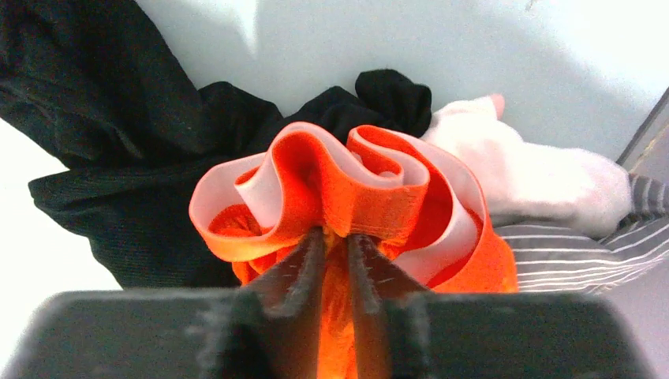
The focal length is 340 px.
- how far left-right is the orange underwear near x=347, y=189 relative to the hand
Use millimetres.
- Right 4 millimetres
